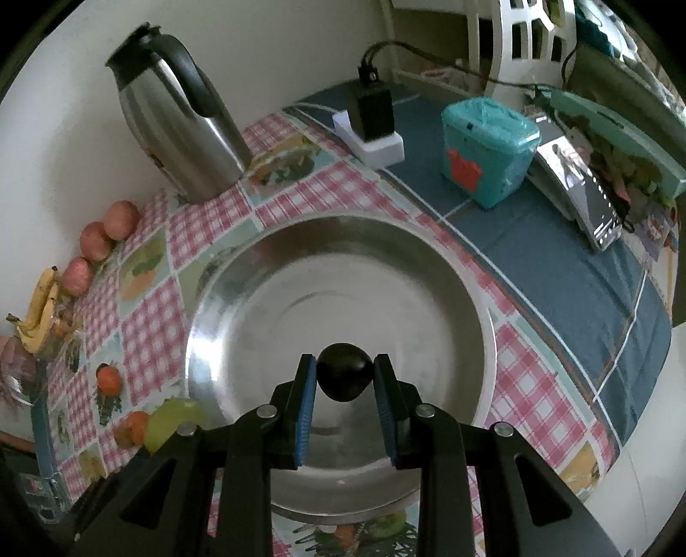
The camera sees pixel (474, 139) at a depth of 0.166 metres.
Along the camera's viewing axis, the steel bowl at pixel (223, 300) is 0.215 metres out.
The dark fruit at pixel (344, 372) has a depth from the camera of 0.115 metres.
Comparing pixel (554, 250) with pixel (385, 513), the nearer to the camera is pixel (385, 513).
